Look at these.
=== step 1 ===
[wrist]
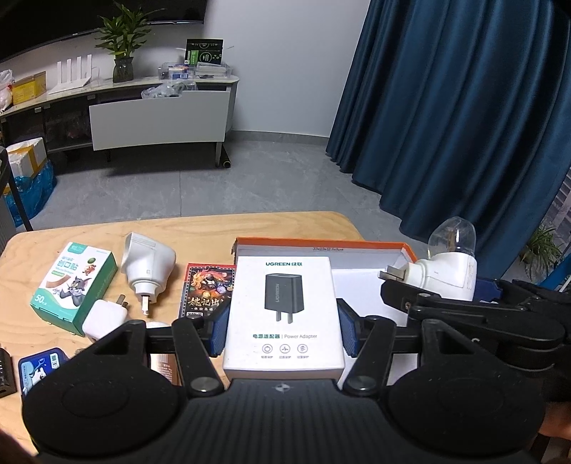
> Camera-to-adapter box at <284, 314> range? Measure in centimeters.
12 cm
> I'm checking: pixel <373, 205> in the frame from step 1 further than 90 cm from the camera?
yes
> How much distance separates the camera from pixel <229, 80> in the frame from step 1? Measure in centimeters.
105 cm
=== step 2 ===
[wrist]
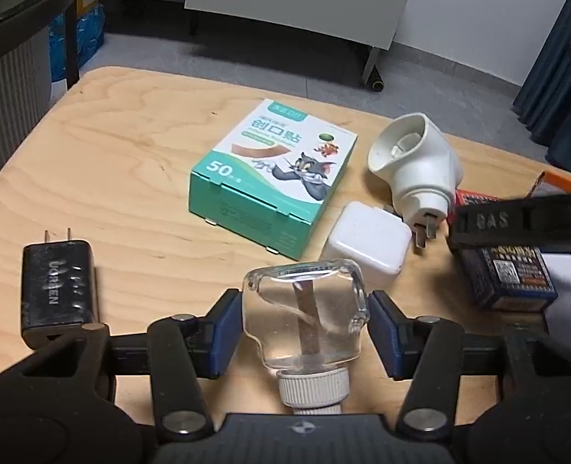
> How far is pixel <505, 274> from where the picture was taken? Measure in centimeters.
22 cm
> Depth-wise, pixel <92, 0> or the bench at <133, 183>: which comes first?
the bench at <133, 183>
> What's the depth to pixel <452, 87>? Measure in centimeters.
150 cm
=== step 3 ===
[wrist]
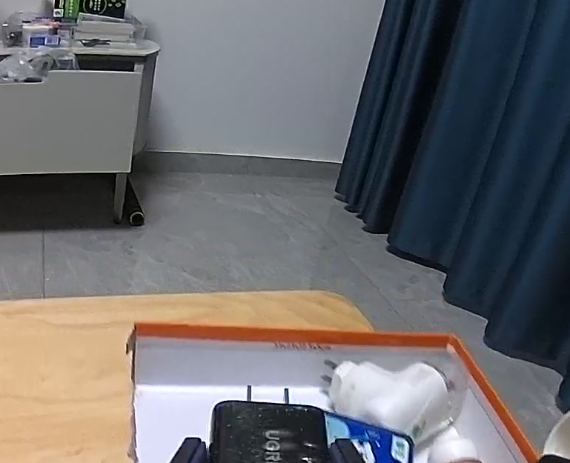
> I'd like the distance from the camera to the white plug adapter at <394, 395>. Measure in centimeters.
31 cm
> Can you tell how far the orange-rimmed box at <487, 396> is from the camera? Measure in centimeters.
34 cm
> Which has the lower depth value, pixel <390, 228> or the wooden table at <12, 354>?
the wooden table at <12, 354>
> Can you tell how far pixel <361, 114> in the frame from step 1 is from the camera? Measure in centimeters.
132 cm
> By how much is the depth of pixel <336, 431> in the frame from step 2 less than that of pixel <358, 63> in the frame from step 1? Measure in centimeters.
118 cm
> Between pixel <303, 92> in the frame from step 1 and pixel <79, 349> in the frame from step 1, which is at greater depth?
pixel <303, 92> in the frame from step 1
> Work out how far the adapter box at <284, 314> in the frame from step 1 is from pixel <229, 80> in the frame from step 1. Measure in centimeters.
124 cm
